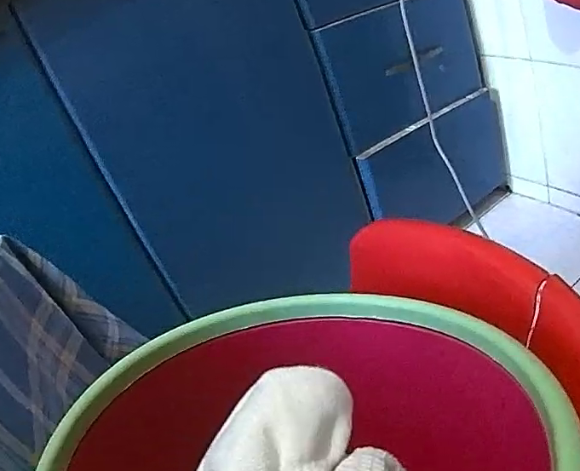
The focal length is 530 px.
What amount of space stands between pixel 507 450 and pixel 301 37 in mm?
710

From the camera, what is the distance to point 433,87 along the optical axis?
0.966 metres

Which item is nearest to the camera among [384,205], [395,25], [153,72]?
[153,72]

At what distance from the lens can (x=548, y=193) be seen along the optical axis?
3.546 feet

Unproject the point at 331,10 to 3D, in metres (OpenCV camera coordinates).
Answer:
(0.064, -0.376, 0.806)

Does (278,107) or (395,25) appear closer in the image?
(278,107)

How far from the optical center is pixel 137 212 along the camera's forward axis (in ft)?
2.379

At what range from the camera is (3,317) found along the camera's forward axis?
1.055 feet

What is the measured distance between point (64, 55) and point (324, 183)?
18.60 inches

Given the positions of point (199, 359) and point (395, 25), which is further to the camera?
point (395, 25)

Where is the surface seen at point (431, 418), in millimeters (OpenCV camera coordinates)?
(83, 104, 282)

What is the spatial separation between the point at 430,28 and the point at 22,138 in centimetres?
72.4

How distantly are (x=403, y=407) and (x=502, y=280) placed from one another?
0.099m

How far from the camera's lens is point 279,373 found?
0.124 m

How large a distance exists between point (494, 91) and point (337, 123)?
41.4cm

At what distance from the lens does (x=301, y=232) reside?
89.5 centimetres

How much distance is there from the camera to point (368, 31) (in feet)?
2.801

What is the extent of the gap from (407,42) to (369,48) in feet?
0.301

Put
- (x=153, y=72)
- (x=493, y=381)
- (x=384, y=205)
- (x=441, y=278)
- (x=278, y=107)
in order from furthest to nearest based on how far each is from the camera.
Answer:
(x=384, y=205)
(x=278, y=107)
(x=153, y=72)
(x=441, y=278)
(x=493, y=381)

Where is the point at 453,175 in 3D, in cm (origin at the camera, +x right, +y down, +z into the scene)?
(33.2, -13.4, 104.4)

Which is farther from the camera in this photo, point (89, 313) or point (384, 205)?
point (384, 205)

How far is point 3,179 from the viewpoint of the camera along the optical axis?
0.606 m

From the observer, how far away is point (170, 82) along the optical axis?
2.301 feet
